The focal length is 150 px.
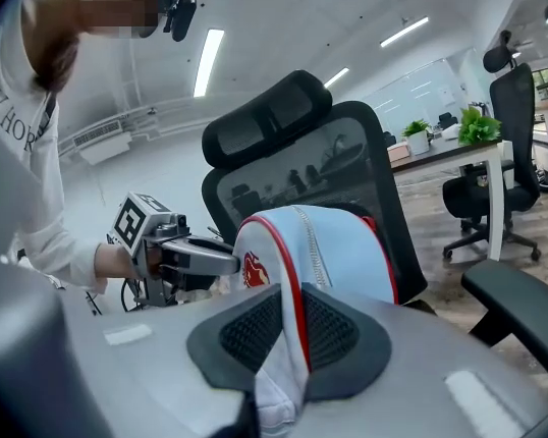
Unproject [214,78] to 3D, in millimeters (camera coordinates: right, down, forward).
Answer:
(-695, -1474, 1245)

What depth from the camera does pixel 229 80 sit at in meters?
1.362

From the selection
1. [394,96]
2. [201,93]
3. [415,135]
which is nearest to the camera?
[415,135]

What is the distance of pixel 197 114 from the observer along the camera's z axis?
1.455m

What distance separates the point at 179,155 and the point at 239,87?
1.112 m

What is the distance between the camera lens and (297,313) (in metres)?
0.096

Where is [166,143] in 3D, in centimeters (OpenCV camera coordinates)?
(-126.7, -84.3, 149.7)

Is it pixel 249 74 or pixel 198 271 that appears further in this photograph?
pixel 249 74

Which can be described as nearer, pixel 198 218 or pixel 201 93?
pixel 201 93

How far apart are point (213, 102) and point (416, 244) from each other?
2.438 meters

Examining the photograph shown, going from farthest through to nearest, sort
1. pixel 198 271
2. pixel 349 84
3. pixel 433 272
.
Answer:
pixel 349 84 > pixel 433 272 > pixel 198 271

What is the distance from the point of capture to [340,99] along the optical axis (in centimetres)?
188.1

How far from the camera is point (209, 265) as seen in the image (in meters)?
0.149

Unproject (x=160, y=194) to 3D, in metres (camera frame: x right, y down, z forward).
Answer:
(-1.261, -0.254, 1.514)

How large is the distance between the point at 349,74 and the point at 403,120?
108.3cm

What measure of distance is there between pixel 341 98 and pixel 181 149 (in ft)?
7.970

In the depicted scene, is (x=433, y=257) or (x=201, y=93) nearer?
(x=433, y=257)

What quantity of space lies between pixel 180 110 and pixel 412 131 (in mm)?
2039

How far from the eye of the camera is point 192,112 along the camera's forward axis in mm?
1426

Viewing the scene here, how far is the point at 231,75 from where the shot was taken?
129.3 centimetres

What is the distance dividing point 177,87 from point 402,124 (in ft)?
9.070

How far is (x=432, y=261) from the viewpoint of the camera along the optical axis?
22.81 inches

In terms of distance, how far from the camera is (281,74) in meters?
1.536
